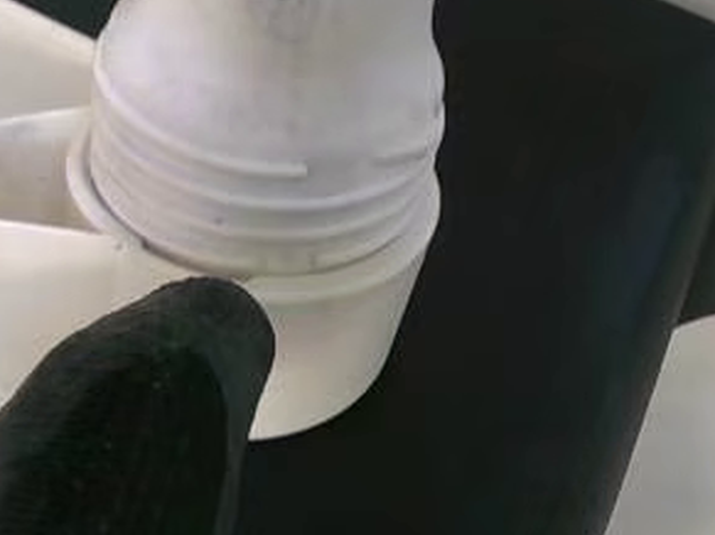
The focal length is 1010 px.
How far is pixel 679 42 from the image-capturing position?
1.143 feet

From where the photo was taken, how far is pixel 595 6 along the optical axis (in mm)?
356

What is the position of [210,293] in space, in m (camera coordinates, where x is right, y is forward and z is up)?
(-0.013, 0.096, -0.002)

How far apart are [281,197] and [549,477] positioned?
3.67 inches

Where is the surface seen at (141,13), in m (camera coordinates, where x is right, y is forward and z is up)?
(-0.033, 0.160, 0.040)

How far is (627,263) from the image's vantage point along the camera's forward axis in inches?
10.41

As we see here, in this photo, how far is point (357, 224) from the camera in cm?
17.3

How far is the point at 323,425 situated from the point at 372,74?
3.30 inches

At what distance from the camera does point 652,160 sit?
0.30 metres

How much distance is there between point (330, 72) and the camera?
0.16 metres

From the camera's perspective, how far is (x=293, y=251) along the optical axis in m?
0.17

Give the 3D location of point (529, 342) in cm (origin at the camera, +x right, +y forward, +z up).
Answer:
(4.2, 24.2, -1.8)

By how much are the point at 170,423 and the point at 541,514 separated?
0.14 metres

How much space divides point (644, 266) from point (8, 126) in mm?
159

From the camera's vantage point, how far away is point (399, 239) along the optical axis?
18.4 cm

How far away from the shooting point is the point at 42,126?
0.20 metres
